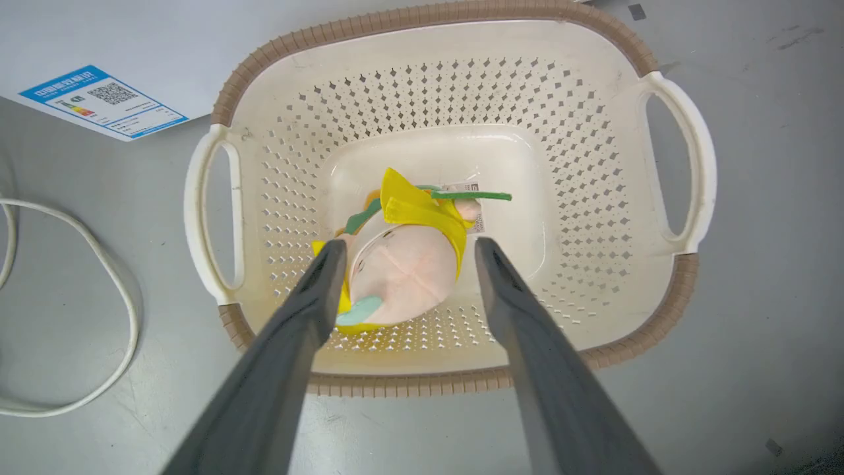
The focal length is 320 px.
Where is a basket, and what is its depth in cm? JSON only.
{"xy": [484, 93], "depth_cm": 28.9}
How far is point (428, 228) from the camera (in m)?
0.21
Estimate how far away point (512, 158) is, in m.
0.35
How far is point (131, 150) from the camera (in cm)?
37.9
